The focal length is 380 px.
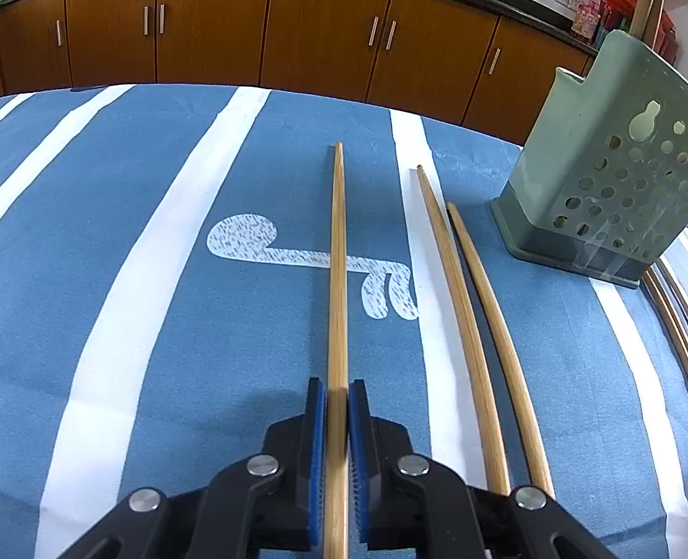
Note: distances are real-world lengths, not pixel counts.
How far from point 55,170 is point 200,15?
112.9 cm

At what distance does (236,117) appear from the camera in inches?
9.88

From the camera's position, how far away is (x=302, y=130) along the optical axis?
253mm

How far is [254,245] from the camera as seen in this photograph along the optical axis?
0.170m

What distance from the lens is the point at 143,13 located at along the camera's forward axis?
896 mm

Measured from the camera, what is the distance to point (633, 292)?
21.7 cm

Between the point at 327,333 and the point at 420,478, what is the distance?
0.272 ft

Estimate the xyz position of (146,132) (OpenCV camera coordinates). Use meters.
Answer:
(-0.134, -0.102, 0.222)

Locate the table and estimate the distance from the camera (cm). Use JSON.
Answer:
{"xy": [88, 267], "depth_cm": 14.2}

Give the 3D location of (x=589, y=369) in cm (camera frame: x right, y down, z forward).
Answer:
(12.5, 4.3, 16.0)

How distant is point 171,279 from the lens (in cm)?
14.8

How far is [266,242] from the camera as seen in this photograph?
0.173 metres

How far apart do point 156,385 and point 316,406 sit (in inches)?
2.34

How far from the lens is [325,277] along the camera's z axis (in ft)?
0.544

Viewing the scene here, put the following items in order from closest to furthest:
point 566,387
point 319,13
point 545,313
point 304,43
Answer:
point 566,387 < point 545,313 < point 319,13 < point 304,43

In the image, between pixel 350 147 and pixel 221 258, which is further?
pixel 350 147

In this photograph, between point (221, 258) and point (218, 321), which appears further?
point (221, 258)

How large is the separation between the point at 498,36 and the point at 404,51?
34.6 cm
